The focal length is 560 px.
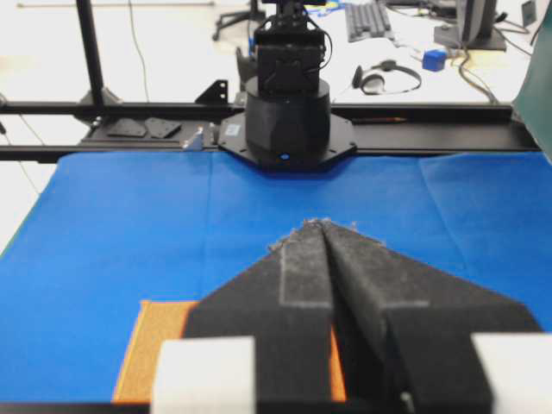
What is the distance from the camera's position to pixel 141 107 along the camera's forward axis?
0.947 metres

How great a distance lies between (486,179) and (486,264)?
19.9 centimetres

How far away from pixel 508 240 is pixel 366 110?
372 mm

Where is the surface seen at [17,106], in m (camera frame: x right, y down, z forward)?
(-0.441, -0.188, 0.970)

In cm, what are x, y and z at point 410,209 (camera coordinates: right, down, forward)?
(17.3, -0.7, 70.7)

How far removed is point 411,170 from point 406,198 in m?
0.081

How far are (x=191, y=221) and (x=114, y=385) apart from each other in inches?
10.02

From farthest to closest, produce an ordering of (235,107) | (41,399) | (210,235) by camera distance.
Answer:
(235,107) → (210,235) → (41,399)

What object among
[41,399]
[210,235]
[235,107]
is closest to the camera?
[41,399]

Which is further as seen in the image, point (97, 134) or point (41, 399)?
point (97, 134)

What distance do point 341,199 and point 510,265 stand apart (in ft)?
0.718

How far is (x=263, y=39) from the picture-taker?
71.1 centimetres

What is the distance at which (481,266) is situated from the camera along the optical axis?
61.0 centimetres

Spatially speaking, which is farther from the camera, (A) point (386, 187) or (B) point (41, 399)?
(A) point (386, 187)

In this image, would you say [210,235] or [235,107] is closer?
[210,235]

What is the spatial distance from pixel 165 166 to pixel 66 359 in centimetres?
36.8

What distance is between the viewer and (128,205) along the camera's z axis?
0.711m

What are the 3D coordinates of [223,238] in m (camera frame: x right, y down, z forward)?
(-0.057, 0.027, 0.653)

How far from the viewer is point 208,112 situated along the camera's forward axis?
37.05 inches

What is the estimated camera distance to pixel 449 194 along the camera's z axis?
738 millimetres

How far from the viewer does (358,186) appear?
0.755 metres

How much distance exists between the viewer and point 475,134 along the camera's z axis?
2.939ft

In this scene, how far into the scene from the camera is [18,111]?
38.37 inches
